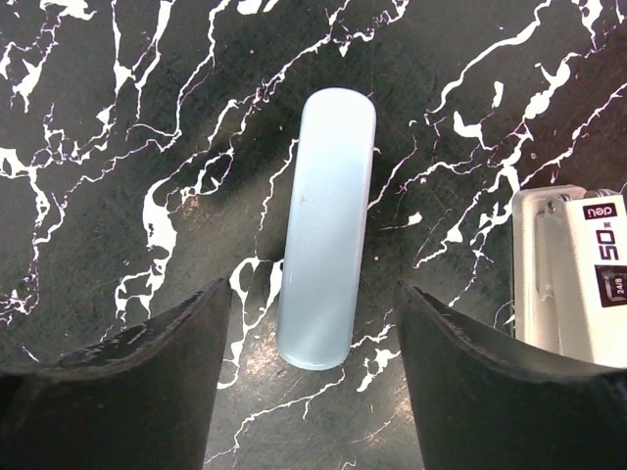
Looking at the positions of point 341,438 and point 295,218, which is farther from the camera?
point 341,438

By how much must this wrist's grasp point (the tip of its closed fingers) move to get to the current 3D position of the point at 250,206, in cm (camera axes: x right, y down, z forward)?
(-3.0, -3.5, 3.3)

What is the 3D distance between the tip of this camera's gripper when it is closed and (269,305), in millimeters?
47

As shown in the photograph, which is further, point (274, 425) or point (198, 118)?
point (274, 425)

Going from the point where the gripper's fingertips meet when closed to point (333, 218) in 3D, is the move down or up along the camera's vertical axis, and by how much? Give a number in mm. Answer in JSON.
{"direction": "up", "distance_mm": 27}

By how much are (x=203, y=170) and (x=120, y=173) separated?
0.129 feet

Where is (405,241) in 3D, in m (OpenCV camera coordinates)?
(0.042, 0.001, 0.185)

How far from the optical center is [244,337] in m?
0.191

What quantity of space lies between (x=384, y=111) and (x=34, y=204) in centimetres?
17.1

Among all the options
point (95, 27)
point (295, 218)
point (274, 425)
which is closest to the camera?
point (295, 218)

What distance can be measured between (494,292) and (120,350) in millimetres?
168

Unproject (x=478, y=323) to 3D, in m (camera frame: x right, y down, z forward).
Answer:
(0.041, 0.022, 0.098)

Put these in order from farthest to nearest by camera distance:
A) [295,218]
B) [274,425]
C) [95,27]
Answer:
[274,425] → [95,27] → [295,218]

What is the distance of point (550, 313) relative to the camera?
17.2 cm

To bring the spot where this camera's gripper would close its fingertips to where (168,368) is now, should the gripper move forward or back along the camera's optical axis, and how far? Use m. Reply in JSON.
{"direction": "back", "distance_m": 0.063}

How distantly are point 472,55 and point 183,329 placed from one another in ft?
0.550

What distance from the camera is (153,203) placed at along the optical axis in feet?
0.594

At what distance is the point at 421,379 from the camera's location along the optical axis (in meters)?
0.110

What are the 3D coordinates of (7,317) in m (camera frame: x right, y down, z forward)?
(-0.154, 0.039, 0.189)

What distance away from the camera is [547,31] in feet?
0.563

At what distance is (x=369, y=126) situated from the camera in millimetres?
143

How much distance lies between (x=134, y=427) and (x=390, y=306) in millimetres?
138

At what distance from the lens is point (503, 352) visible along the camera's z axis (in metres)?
0.076

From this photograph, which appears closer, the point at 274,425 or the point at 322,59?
the point at 322,59

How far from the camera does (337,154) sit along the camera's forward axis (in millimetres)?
139

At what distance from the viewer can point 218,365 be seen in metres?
0.131

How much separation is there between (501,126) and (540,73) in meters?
0.029
